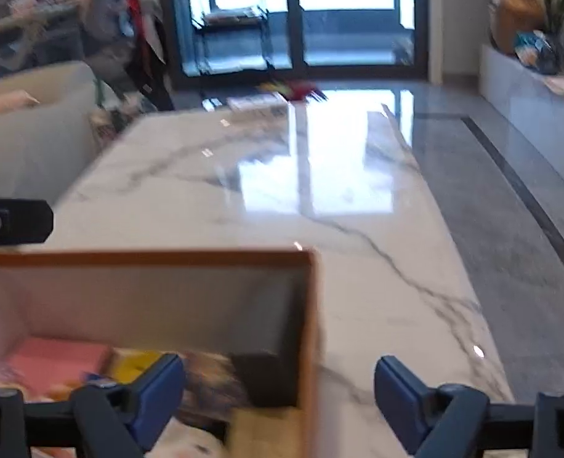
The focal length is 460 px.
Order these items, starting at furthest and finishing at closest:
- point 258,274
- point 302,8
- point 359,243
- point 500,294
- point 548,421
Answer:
1. point 302,8
2. point 500,294
3. point 359,243
4. point 258,274
5. point 548,421

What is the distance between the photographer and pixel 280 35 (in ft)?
8.914

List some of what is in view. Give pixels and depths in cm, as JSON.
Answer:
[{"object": "dark block", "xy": [266, 338], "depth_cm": 27.2}, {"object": "orange cardboard box", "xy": [157, 260], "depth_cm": 34.5}, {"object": "white marble table", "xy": [276, 184], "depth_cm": 68.6}, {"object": "grey sofa", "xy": [10, 142], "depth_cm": 114.5}]

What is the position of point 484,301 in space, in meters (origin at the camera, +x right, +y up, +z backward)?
(0.480, -0.168, -1.009)

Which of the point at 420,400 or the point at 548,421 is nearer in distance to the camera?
the point at 548,421

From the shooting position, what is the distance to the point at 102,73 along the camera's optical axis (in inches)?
71.26

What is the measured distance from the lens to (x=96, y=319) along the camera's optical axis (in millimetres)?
388

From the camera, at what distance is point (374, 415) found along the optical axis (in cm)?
33.3

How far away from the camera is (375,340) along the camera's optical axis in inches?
15.87

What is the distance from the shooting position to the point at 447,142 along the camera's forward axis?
1.846 meters

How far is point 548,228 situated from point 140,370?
128.6 cm

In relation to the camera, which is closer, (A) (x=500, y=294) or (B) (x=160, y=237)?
(B) (x=160, y=237)

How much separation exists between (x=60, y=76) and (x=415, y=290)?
1.566m

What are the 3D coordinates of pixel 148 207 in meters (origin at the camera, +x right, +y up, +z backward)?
(-0.197, 0.034, -0.665)

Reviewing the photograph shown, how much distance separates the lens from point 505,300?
100.2cm

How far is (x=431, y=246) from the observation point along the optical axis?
52.2cm

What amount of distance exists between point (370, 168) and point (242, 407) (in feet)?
1.673

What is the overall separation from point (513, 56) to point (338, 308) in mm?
2127
